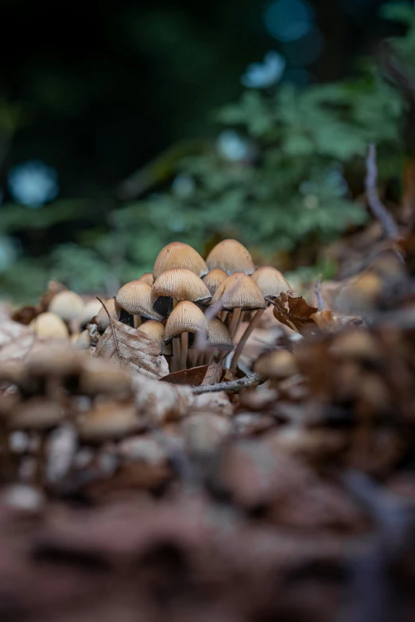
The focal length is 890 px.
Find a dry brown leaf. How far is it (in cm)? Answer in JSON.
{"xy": [132, 350], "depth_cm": 42.4}
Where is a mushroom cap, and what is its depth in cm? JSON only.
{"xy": [108, 422], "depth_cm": 29.7}
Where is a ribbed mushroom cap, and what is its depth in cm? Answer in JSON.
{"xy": [181, 286], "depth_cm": 41.8}
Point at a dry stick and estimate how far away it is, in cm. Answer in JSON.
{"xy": [375, 198], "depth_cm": 51.6}
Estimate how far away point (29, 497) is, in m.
0.288
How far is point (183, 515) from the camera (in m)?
0.275
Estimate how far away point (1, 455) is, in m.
0.297
